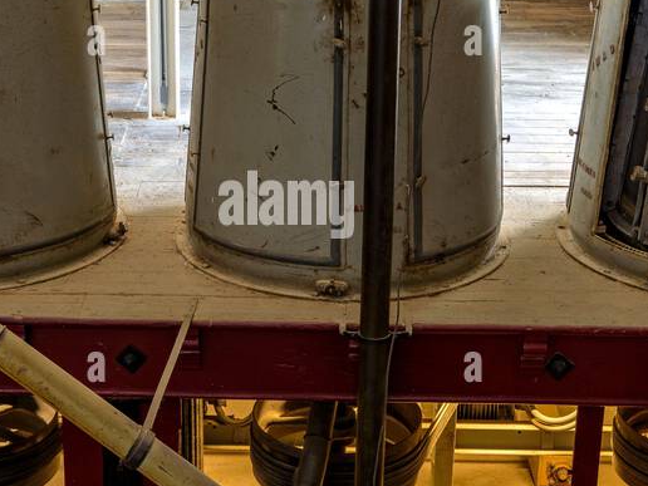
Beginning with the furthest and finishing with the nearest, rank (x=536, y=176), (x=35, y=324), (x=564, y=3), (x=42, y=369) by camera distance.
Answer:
(x=564, y=3)
(x=536, y=176)
(x=35, y=324)
(x=42, y=369)

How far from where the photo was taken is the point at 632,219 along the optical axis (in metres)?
6.74

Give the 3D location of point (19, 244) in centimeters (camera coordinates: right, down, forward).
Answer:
(-135, 1, 638)

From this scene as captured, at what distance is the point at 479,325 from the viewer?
19.9ft

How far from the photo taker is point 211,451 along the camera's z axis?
10.3 m

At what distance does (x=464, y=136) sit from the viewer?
6389mm

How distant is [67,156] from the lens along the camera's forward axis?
6.50 m

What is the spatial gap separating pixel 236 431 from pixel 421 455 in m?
3.26

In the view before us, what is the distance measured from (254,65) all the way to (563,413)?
4.24 m

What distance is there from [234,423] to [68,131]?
3671 mm

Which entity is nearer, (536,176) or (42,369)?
(42,369)

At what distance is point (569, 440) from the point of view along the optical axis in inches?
388

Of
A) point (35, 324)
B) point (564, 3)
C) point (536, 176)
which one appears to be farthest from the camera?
point (564, 3)

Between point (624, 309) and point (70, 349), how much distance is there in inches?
94.1

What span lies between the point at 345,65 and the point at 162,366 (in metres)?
1.48

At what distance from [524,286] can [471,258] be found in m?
0.28

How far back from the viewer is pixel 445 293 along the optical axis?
6416 millimetres

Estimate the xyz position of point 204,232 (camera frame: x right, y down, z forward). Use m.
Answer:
(-0.55, -0.05, 6.59)

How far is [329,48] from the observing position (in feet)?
19.9

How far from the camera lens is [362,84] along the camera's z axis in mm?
6086

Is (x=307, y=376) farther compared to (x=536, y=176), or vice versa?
(x=536, y=176)

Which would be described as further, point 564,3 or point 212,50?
point 564,3

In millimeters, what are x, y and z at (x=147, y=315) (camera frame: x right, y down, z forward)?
(-745, 308, 6080)
